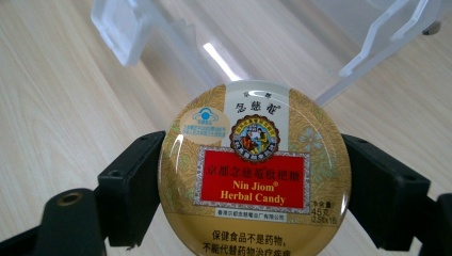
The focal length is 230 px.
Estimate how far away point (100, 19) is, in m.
0.210
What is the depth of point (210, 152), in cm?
7.8
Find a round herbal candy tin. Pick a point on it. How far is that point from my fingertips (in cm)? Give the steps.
Where the fingertips would meet: pixel (243, 145), depth ≈ 11.2 cm
Round herbal candy tin: pixel (255, 178), depth ≈ 7.6 cm
Forward = object depth - fingertip depth = 7.6 - 11.2 = -3.6 cm
Right of the fingertips ≈ 0.1 cm
Down from the fingertips ≈ 0.8 cm
Distance = √(forward² + right² + down²) = √((-3.6)² + 0.1² + 0.8²) = 3.7 cm
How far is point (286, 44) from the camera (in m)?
0.278
